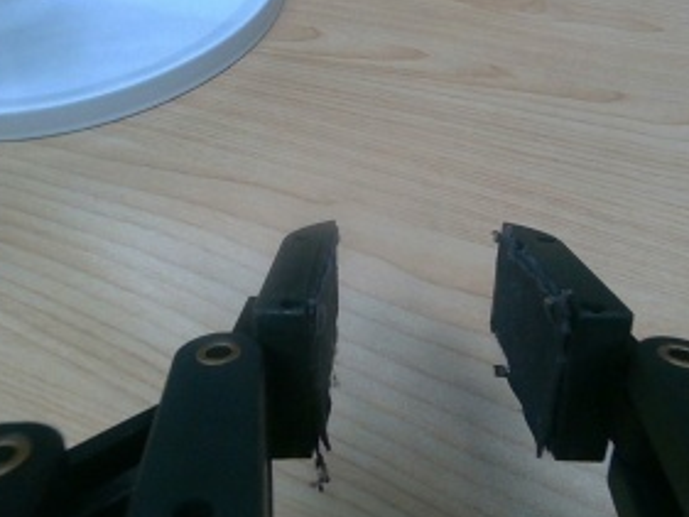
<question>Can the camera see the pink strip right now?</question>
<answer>nope</answer>
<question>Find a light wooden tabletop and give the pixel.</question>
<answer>[609, 99]</answer>
